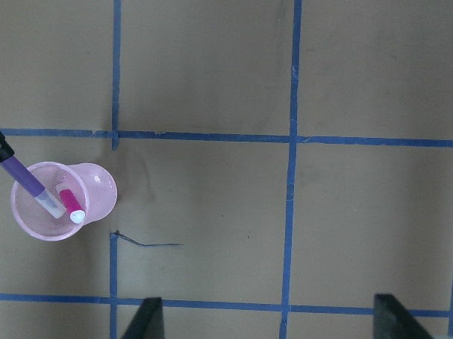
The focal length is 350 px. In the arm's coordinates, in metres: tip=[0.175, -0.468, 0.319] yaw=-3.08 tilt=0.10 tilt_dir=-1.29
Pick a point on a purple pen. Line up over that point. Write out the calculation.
Purple pen: at (9, 162)
Spot straight below the gripper: (255, 217)
Offset right in the picture: about -0.243 m
Offset up in the picture: about 0.079 m
Picture right, in the arm's axes = (cos(yaw), sin(yaw)) = (cos(-3.08), sin(-3.08)) = (-0.998, -0.062)
Picture up, in the arm's axes = (-sin(yaw), cos(yaw)) = (0.062, -0.998)
Move = offset right * picture right + offset up * picture up = -0.243 * (-0.998, -0.062) + 0.079 * (0.062, -0.998) = (0.247, -0.064) m
Target = tip + move = (0.175, -0.468) + (0.247, -0.064) = (0.422, -0.532) m
Distance to move = sqrt(0.247^2 + (-0.064)^2) = 0.255 m
Already lined up (within 0.02 m)? 0.255 >= 0.02, so no
